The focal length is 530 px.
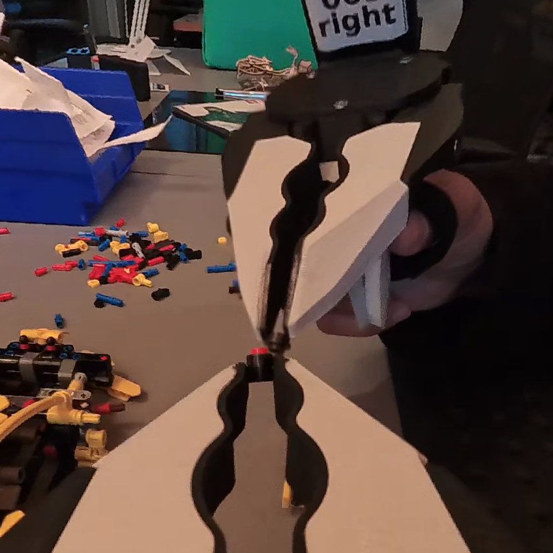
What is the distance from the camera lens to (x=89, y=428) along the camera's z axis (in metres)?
0.254

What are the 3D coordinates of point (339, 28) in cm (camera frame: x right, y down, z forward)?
(2.6, -9.6, 25.6)

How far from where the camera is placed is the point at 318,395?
0.112 m

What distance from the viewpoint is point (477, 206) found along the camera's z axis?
0.272 metres

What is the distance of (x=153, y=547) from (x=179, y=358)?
11.33 inches

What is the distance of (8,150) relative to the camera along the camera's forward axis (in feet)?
1.667

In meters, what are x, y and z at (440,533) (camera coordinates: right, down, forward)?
(0.025, 0.040, 0.074)

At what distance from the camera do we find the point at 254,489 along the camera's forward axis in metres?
0.251

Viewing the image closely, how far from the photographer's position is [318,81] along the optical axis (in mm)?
255

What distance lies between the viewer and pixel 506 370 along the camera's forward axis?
13.00 inches

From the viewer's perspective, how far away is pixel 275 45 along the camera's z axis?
1401mm

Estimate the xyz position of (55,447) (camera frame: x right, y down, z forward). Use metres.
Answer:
(-0.110, 0.086, 0.244)

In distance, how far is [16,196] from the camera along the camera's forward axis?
532 millimetres
